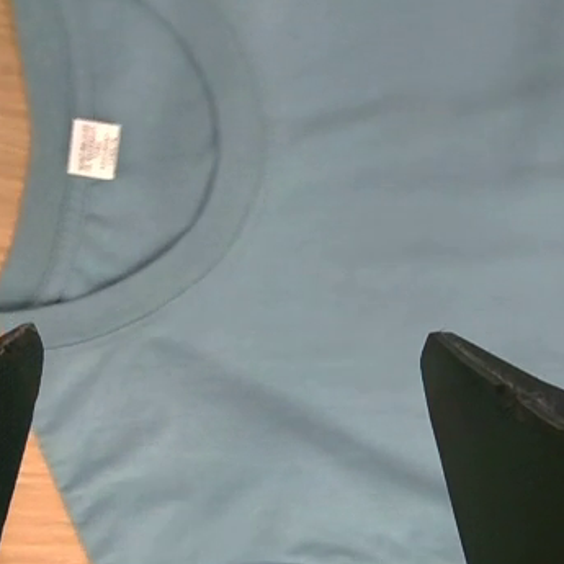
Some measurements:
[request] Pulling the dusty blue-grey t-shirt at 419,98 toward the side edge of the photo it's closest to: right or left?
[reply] right
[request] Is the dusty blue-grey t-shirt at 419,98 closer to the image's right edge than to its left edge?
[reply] yes
